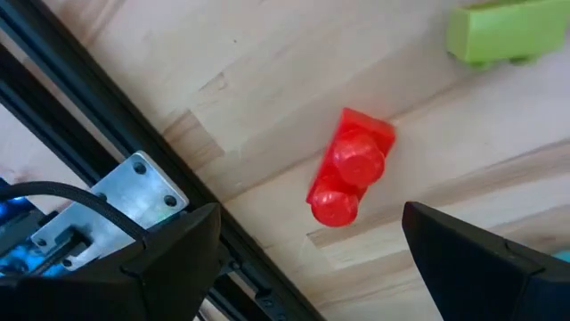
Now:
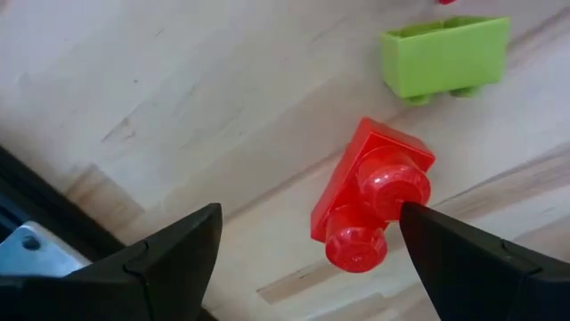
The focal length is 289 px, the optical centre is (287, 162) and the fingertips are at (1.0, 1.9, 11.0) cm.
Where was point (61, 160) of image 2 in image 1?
[164, 105]
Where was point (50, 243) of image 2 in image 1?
[153, 170]
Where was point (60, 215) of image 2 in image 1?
[159, 150]
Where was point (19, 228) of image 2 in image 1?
[133, 155]
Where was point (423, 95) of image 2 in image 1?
[484, 62]
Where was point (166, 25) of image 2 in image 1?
out of view
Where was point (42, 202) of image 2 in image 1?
[148, 139]
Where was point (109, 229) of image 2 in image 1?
[191, 167]
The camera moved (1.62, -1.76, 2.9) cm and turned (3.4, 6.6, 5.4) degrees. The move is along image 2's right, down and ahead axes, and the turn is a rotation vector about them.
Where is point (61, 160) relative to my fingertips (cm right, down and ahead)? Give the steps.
In image 1: (164, 105)
Lens distortion: small
With the camera's turn undone = (164, 105) rotated by (-3.4, -6.6, -5.4) degrees = (119, 134)
Parallax in x = 119 - 61 = 58 px
Pixels from centre = 119 - 287 = -168 px
Depth = (focal length * move right - pixels from centre * move ahead) / parallax = (289 * 1.62 - (-168) * 2.9) / 58 = (468.18 - (-487.2)) / 58 = 955.38 / 58 = 16.5 cm
Right of the camera ~ -13.1 cm
Down from the camera ~ -0.1 cm
Offset = (right, down, depth) - fingertips = (-13.1, -0.1, 16.5) - (1.0, 1.9, 11.0) = (-14.1, -2.0, 5.5) cm
Would closing now pinch that exact spot? no
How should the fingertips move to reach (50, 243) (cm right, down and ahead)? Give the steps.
In image 1: (153, 170)
Lens distortion: small
With the camera's turn undone = (153, 170) rotated by (-3.4, -6.6, -5.4) degrees = (112, 203)
Parallax in x = 112 - 50 = 62 px
Pixels from centre = 112 - 287 = -175 px
Depth = (focal length * move right - pixels from centre * move ahead) / parallax = (289 * 1.62 - (-175) * 2.9) / 62 = (468.18 - (-507.5)) / 62 = 975.68 / 62 = 15.7 cm
Right of the camera ~ -13.1 cm
Down from the camera ~ 4.5 cm
Offset = (right, down, depth) - fingertips = (-13.1, 4.5, 15.7) - (1.0, 1.9, 11.0) = (-14.1, 2.6, 4.7) cm
Would closing now pinch that exact spot? no
